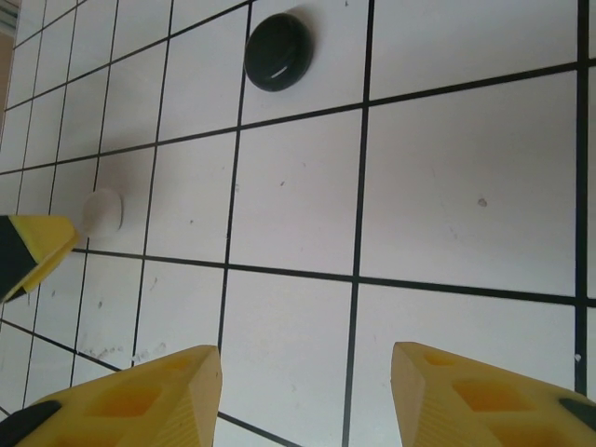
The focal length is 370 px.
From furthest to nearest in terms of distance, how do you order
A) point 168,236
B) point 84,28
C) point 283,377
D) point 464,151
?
point 84,28 → point 168,236 → point 283,377 → point 464,151

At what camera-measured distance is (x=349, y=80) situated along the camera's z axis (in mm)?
220

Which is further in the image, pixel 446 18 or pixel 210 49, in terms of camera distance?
pixel 210 49

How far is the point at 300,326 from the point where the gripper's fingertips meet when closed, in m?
0.13

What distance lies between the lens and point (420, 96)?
19.4 cm

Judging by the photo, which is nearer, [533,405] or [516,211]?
[533,405]

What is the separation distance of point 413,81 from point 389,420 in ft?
0.58

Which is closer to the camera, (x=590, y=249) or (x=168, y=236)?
(x=590, y=249)

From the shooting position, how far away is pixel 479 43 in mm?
180

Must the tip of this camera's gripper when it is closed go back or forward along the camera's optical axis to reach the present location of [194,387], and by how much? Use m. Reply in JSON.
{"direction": "back", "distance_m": 0.019}

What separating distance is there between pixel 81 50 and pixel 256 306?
39.9cm

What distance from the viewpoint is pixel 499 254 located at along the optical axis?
165 millimetres

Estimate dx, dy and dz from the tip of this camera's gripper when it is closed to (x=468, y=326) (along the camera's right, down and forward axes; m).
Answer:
(0.077, 0.011, 0.076)

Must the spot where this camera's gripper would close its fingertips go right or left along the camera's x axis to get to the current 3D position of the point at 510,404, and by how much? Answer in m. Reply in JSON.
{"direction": "right", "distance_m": 0.036}

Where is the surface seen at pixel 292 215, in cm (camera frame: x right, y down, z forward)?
(-0.3, -0.7, 23.2)

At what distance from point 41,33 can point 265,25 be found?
18.05 inches

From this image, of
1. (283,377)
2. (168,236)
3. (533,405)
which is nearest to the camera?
(533,405)

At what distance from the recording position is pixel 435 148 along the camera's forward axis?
0.19 meters

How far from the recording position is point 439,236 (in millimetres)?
181

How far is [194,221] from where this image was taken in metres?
0.28

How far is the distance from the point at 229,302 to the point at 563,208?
0.20 meters

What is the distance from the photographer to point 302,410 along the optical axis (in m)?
0.21

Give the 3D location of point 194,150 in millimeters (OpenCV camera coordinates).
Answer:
(-83, -62, 294)

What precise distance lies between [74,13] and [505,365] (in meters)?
0.58

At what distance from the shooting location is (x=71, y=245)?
0.28m

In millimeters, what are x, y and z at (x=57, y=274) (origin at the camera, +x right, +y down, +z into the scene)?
(-266, 52, 403)

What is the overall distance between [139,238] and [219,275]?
0.347 feet
